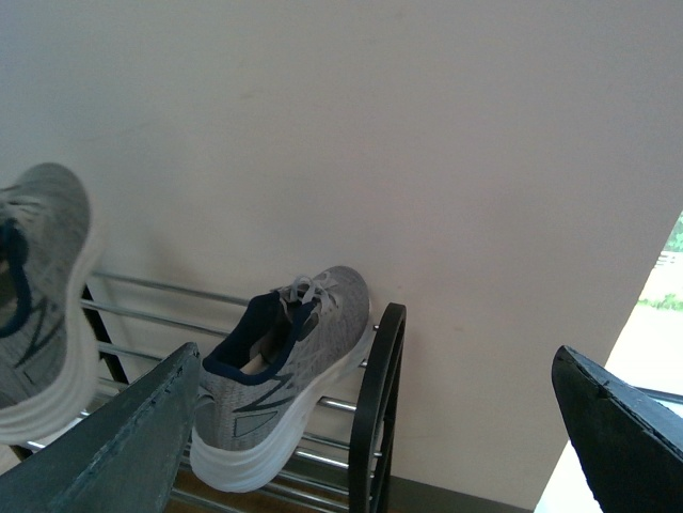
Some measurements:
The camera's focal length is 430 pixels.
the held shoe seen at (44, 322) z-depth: 32cm
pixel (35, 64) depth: 49cm
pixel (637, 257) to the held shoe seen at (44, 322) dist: 55cm
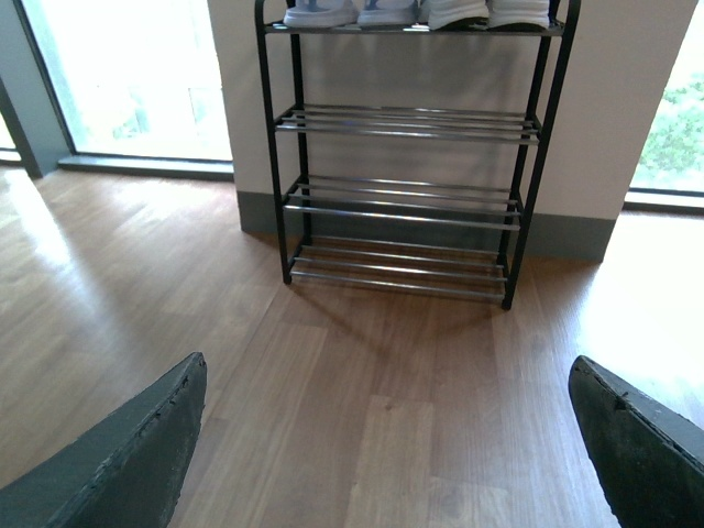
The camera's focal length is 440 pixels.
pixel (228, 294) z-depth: 100cm
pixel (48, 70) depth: 156cm
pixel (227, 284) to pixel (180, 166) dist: 81cm
